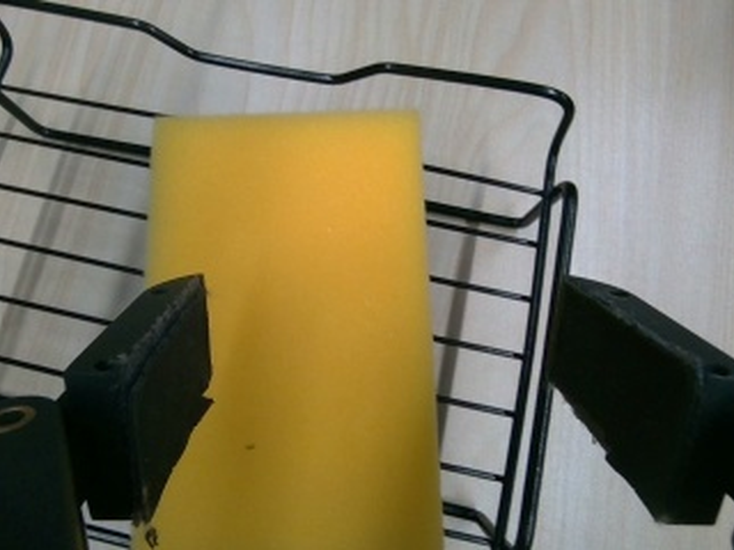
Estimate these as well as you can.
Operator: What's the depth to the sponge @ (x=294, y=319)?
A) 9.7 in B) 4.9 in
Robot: B)
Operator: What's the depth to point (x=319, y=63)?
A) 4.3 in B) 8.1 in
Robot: B)
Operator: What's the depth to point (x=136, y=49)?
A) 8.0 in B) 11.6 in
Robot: A)
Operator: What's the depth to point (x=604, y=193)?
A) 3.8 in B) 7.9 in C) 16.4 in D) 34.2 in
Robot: B)
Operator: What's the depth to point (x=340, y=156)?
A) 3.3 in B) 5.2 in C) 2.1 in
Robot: B)
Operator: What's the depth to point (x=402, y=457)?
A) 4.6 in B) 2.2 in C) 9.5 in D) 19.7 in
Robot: A)
